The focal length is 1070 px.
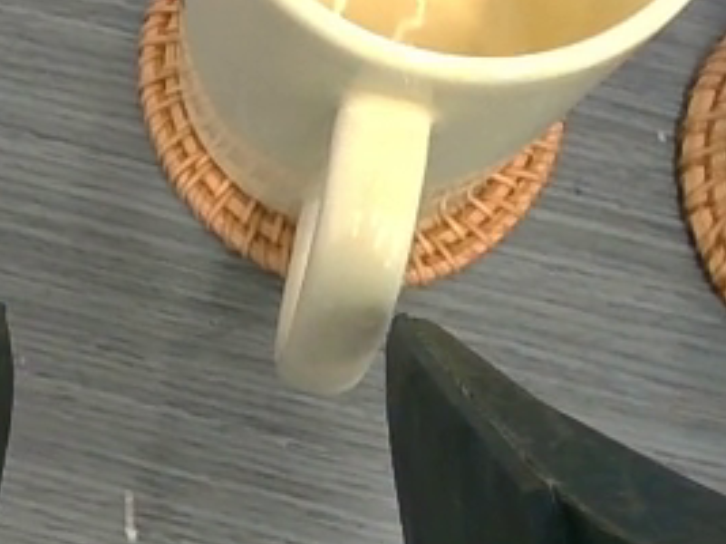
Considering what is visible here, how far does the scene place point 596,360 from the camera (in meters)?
0.25

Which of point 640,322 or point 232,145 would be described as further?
point 640,322

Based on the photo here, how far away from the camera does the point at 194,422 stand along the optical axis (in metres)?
0.23

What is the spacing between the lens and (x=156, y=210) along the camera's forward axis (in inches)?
9.22

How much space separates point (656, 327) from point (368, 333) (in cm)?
10.9

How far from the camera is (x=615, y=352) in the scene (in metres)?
0.25

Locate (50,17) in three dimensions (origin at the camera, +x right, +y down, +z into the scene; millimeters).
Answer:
(-73, -59, 239)

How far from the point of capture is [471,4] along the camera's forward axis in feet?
0.74

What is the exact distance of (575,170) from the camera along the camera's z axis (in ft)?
0.83

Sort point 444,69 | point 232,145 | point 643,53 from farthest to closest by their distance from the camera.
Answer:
point 643,53 → point 232,145 → point 444,69

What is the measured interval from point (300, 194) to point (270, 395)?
0.167ft

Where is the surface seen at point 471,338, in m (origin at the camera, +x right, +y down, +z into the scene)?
(0.023, 0.014, 0.242)

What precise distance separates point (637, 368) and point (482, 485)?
154 millimetres

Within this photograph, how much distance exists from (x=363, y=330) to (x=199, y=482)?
81 mm

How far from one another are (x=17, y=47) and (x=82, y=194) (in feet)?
0.13

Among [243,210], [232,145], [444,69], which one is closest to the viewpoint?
[444,69]

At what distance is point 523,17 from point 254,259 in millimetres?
75

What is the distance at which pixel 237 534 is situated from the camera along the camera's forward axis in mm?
224

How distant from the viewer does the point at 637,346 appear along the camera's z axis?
0.25 meters

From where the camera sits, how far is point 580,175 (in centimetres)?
25.4

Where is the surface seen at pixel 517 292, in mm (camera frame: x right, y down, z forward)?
(34, 4, 245)

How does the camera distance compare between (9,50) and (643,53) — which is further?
(643,53)
